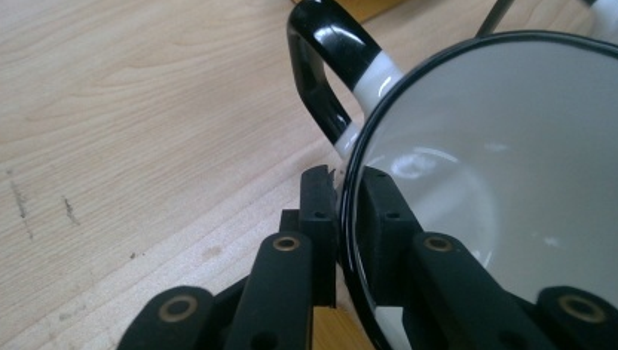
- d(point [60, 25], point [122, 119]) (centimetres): 8.2
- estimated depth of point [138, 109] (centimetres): 18.6
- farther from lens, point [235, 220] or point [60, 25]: point [60, 25]
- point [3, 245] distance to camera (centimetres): 16.3
